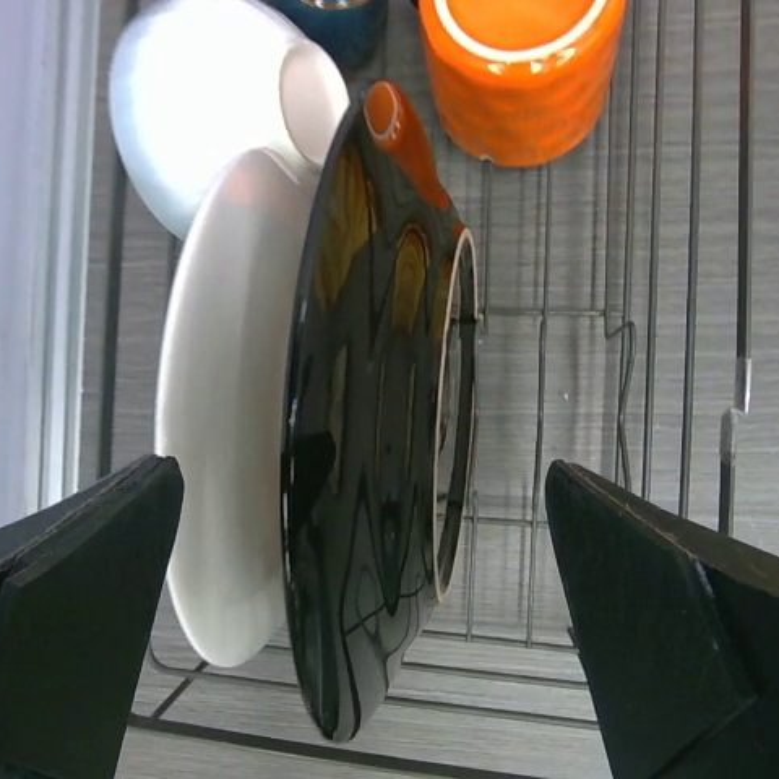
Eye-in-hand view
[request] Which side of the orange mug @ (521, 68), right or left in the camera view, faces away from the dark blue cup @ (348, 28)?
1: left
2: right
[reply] 2
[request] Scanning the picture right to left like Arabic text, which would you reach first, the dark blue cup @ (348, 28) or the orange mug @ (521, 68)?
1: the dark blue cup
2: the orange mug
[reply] 2
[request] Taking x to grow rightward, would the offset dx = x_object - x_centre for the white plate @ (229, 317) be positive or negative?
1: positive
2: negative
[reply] 2
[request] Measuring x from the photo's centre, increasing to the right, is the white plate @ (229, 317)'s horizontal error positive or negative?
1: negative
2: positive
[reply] 1
